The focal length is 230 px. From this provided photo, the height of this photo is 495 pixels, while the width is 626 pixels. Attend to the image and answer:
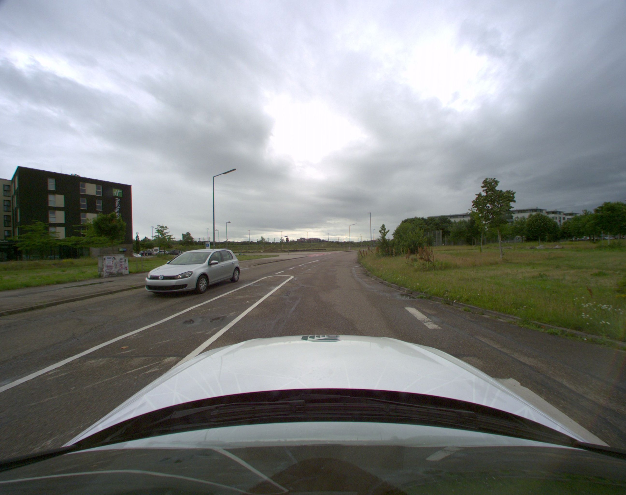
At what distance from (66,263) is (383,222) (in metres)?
43.7

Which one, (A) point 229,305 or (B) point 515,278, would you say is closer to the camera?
(A) point 229,305

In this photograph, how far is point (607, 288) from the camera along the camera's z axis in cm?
509

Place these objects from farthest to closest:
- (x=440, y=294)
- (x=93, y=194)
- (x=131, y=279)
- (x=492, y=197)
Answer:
(x=93, y=194) > (x=492, y=197) > (x=131, y=279) > (x=440, y=294)

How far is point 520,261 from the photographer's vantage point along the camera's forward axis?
1467 cm

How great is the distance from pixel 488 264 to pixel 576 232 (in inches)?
3686

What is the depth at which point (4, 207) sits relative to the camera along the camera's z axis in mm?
46643

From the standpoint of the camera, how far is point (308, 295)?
23.4ft

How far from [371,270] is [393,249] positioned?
8291 mm

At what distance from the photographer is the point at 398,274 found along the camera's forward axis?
10.3 m

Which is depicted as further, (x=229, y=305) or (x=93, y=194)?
(x=93, y=194)

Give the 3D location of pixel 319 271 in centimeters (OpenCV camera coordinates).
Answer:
(12, 150, 1424)

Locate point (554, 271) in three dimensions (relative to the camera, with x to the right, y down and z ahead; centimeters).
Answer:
(879, 93, 870)

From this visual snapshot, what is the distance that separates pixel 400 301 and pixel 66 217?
63.7m

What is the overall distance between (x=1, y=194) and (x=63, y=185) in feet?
47.3

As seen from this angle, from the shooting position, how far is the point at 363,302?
239 inches

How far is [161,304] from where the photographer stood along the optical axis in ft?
20.1

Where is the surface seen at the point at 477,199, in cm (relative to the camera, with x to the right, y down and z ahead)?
(1160, -335, 1701)

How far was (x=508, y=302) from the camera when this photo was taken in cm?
540

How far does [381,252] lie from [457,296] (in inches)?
735

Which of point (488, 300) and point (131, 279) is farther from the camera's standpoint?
point (131, 279)

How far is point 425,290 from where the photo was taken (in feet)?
23.2

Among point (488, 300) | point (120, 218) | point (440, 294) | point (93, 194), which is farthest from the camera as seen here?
point (93, 194)
